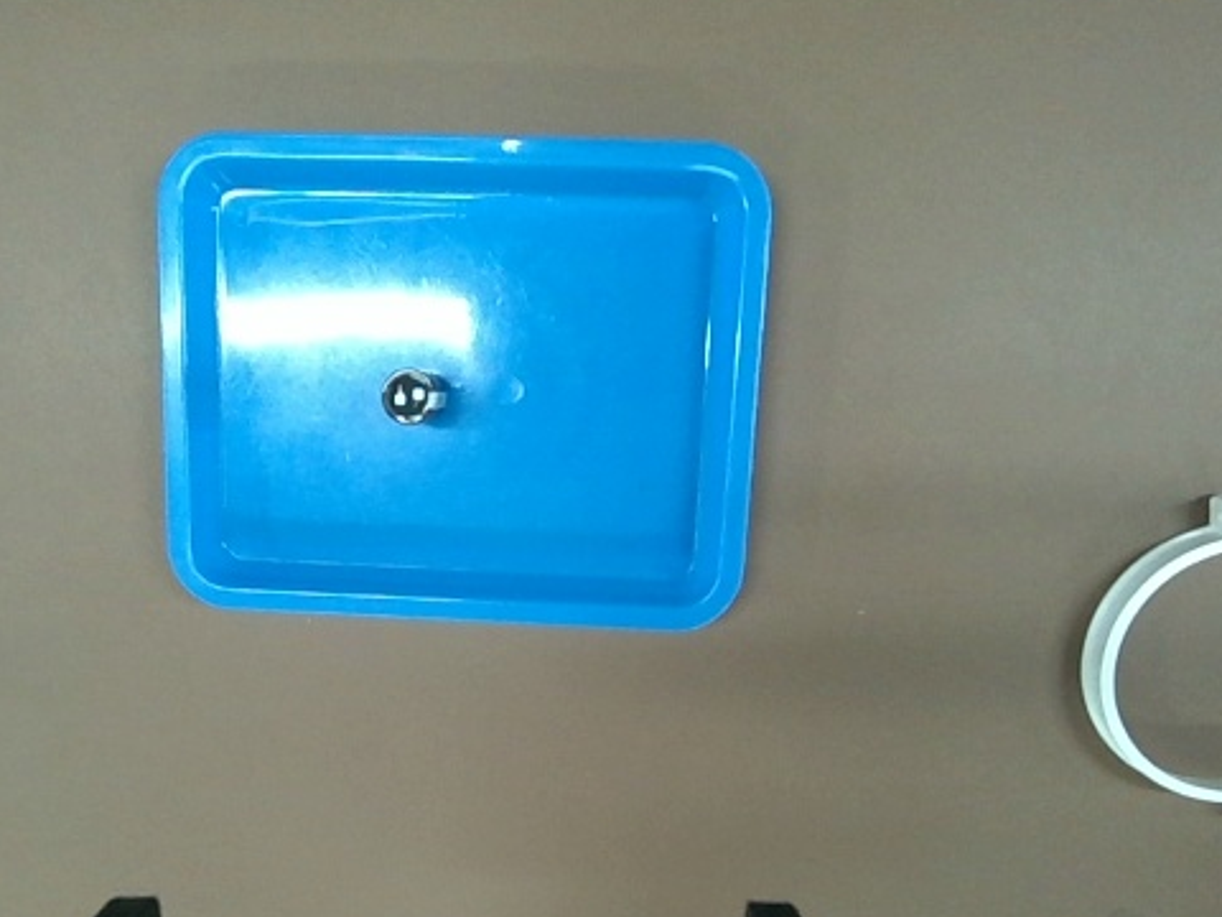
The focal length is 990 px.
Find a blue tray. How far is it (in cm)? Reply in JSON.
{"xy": [561, 291], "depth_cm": 56.1}
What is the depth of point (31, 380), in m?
0.587
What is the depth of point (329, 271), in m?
0.565
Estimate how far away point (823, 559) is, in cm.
58.3
